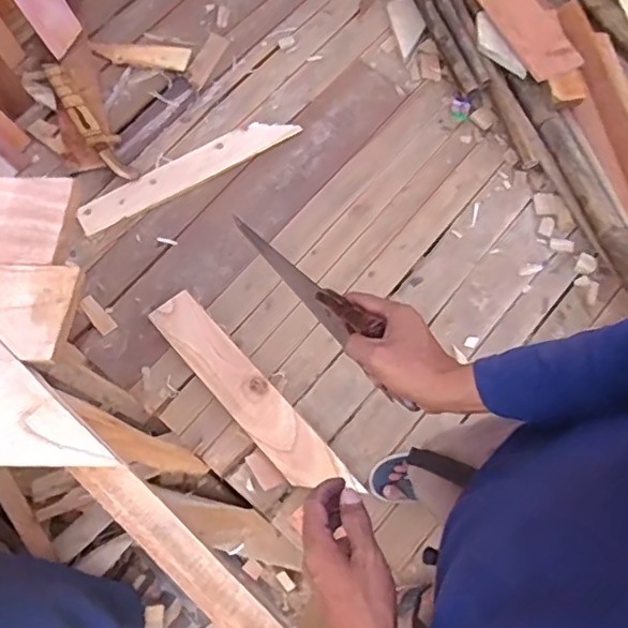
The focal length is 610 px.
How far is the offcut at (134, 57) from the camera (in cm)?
175.3
